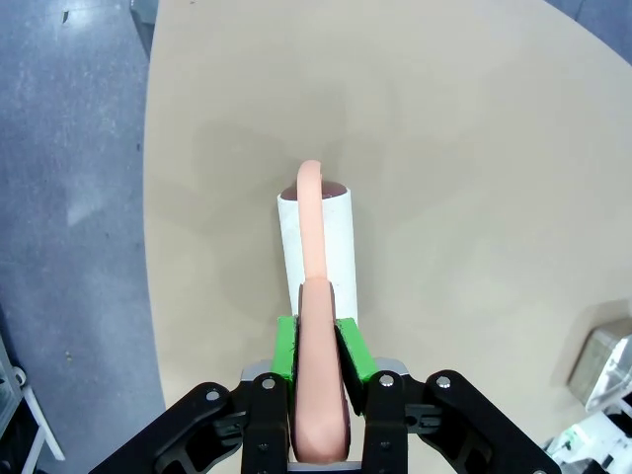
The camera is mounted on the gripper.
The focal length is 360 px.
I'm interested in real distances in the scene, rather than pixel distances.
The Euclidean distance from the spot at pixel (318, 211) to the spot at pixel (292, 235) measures 2.5cm.
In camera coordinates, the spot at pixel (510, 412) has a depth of 38.6cm.
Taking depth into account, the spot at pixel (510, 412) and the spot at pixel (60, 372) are 153.0cm apart.
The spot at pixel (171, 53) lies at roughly 19.2cm from the camera.
